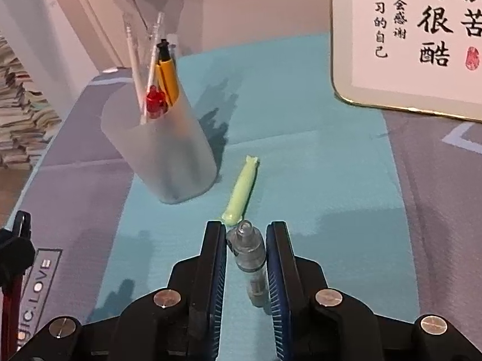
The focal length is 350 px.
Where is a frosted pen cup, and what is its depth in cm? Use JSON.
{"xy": [168, 150], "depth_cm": 26.1}
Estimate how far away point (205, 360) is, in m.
0.065
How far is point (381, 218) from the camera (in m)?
0.241
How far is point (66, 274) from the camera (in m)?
0.278
